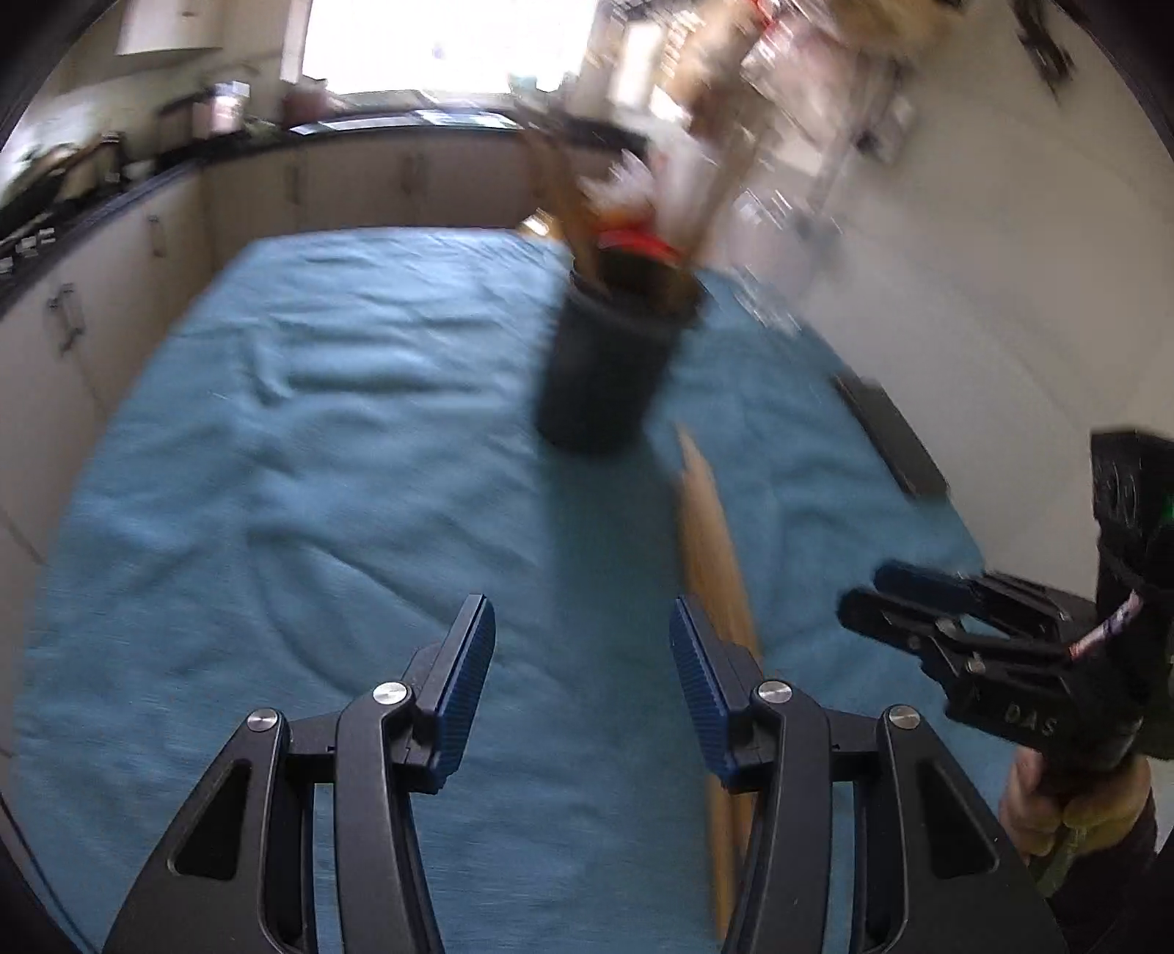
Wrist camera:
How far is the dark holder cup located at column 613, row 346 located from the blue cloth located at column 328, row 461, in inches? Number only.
6.2
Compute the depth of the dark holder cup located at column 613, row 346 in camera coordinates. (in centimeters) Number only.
20.1
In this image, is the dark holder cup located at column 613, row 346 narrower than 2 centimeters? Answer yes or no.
no
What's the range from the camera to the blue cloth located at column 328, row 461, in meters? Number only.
0.210
